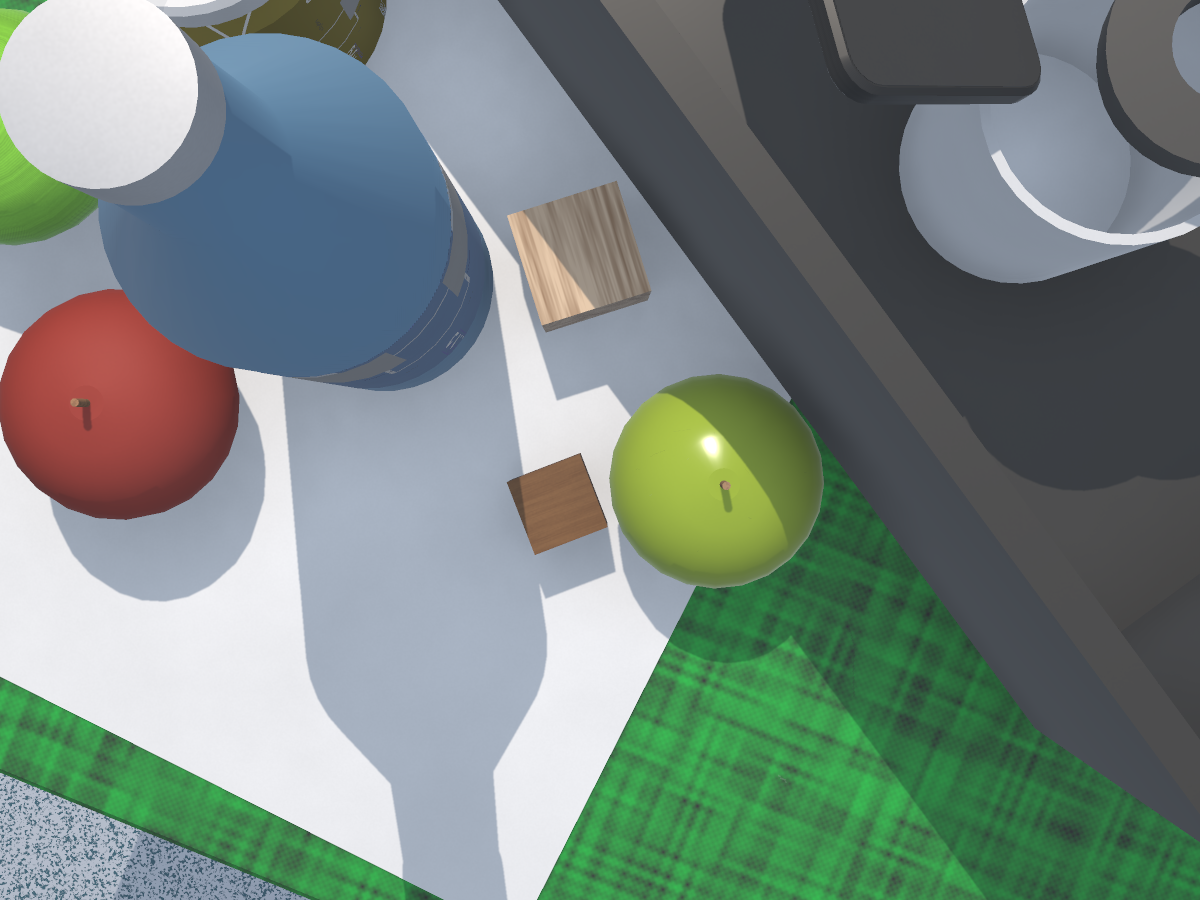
Please determine how far apart the bottle near column 253, row 193 and the spot at column 891, row 244 are.
Approx. 30.1 centimetres.
Distance of the block near column 557, row 503 relative to the spot at column 847, row 283?
Approx. 17.2 centimetres.
Distance of the bottle near column 253, row 193 from the lens?
Approx. 27.2 centimetres.
How long would a straight line from the spot at column 948, row 281 to the spot at column 1179, row 201 be?
Approx. 8.8 centimetres.
Depth of the block near column 557, row 503 from the viewer?
Approx. 50.2 centimetres.
For the log: distance between the spot at column 768, row 329 and the spot at column 942, row 116?
Approx. 8.2 centimetres.
